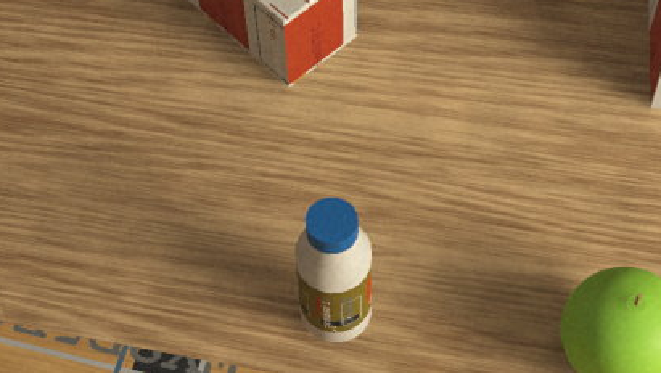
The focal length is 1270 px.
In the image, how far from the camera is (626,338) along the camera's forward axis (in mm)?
734

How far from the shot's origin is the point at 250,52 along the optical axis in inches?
36.55

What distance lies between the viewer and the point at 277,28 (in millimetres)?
864

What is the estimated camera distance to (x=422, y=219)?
0.85 m

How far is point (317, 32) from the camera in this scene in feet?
2.93

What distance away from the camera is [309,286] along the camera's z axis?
75.4 centimetres

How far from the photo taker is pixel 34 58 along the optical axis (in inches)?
36.77

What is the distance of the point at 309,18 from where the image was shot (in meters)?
0.87

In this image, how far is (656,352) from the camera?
0.73m
